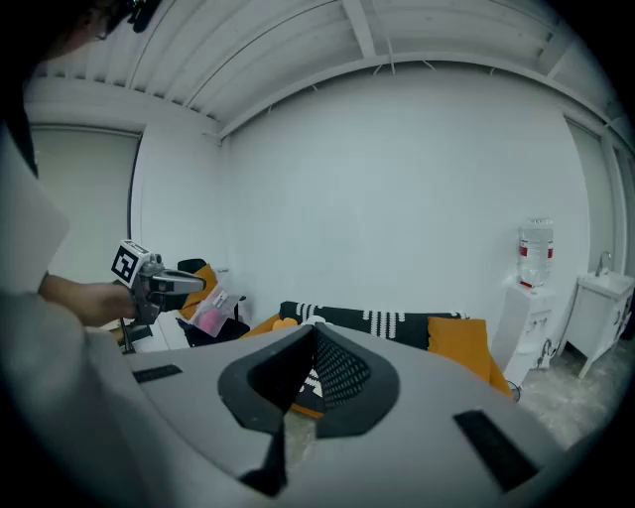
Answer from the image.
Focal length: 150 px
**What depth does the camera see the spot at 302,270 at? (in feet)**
4.4 ft

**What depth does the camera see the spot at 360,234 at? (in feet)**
3.6 ft

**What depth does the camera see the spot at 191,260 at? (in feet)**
4.3 ft

